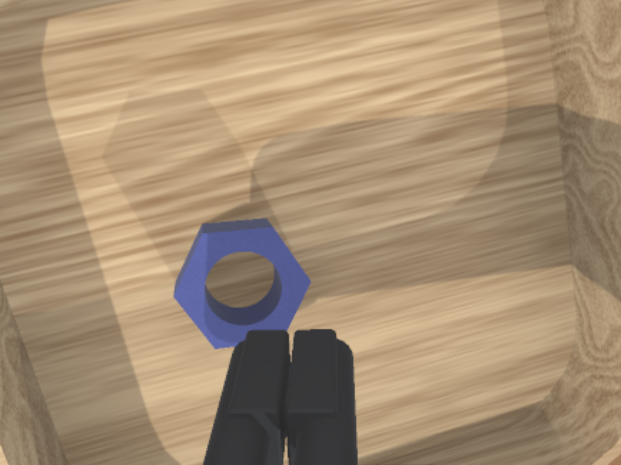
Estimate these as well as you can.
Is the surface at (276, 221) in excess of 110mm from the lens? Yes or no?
yes
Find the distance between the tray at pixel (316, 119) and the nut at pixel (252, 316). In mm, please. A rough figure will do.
approximately 59mm
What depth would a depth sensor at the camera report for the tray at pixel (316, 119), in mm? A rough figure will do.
approximately 175mm
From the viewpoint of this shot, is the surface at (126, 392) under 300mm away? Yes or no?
yes
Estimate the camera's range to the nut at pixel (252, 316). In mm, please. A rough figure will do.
approximately 170mm
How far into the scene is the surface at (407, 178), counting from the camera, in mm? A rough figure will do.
approximately 182mm
